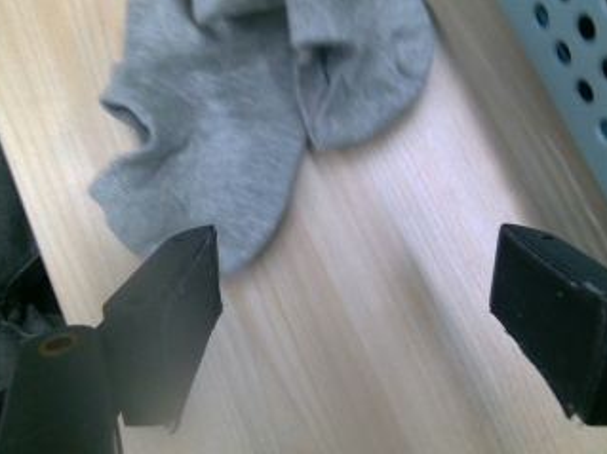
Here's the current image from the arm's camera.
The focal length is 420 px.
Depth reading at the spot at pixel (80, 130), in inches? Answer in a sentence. The spot at pixel (80, 130) is at a depth of 7.2 inches.
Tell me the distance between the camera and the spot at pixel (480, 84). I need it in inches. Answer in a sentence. The spot at pixel (480, 84) sits 6.3 inches from the camera.
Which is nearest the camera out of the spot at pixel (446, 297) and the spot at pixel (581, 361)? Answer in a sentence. The nearer to the camera, of the spot at pixel (446, 297) and the spot at pixel (581, 361), is the spot at pixel (581, 361).
